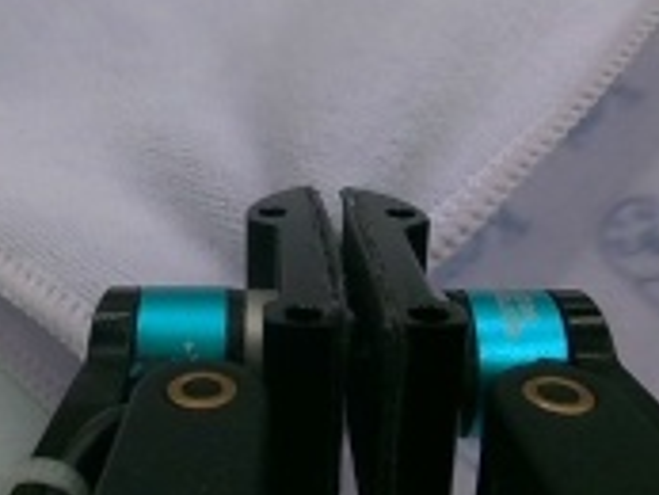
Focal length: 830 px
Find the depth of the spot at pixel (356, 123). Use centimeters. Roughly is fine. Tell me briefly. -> The z-distance from the camera to the spot at pixel (356, 123) is 16 centimeters.
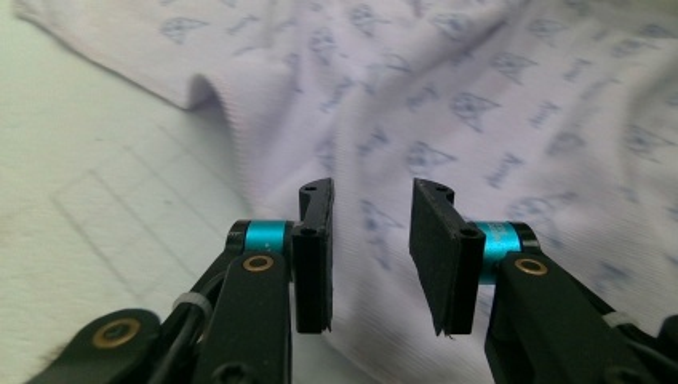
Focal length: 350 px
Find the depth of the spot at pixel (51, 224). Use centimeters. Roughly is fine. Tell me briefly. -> The z-distance from the camera to the spot at pixel (51, 224) is 15 centimeters.
